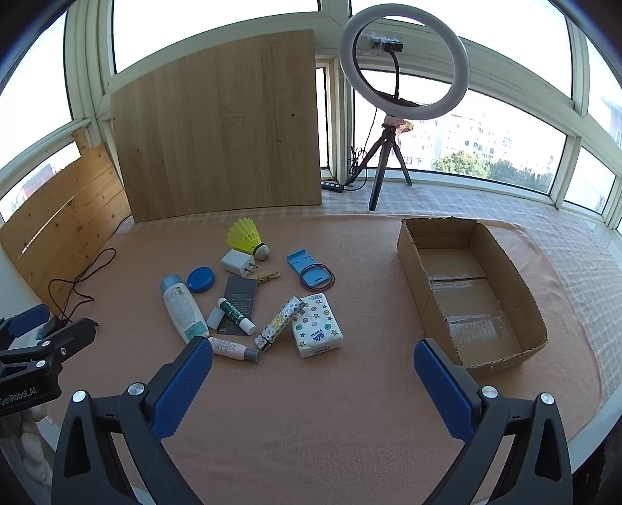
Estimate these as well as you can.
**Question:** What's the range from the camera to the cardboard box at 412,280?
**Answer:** 13.0 inches

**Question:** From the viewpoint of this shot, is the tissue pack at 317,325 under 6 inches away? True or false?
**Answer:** false

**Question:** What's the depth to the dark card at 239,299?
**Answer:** 13.5 inches

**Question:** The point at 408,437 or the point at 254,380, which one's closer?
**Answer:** the point at 408,437

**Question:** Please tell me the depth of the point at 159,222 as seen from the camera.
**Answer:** 21.4 inches

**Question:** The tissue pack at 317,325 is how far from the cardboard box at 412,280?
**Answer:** 6.2 inches

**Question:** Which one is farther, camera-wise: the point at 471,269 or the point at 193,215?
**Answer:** the point at 193,215

